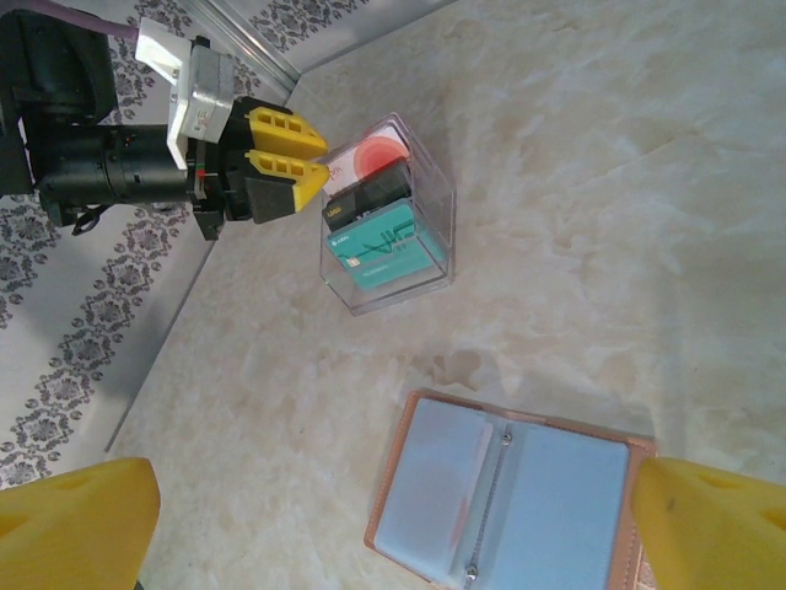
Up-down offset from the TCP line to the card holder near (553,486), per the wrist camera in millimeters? 120 down
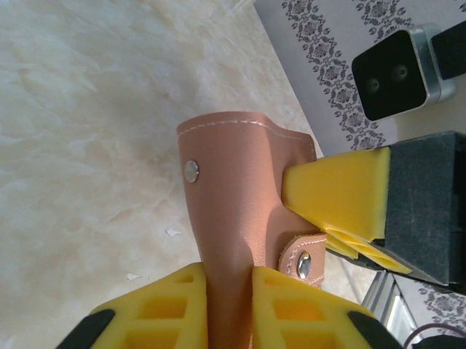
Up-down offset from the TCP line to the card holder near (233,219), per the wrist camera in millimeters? 26 up
